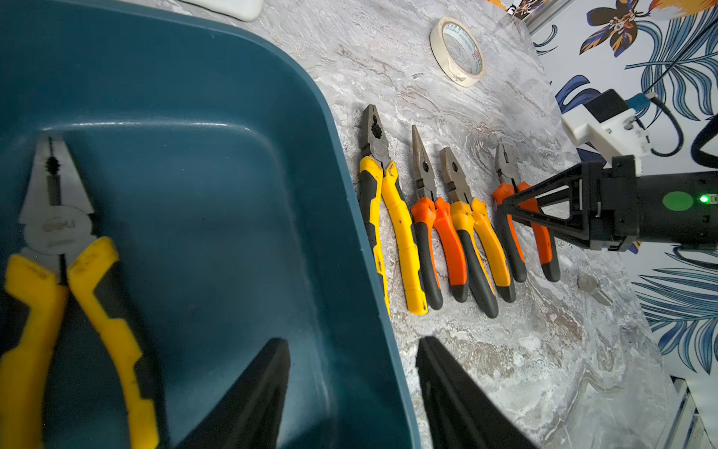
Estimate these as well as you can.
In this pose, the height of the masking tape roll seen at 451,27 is 0.016 meters.
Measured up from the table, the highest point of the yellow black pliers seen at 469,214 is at 0.021 meters.
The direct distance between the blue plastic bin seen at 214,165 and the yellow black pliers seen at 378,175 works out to 0.121 meters.
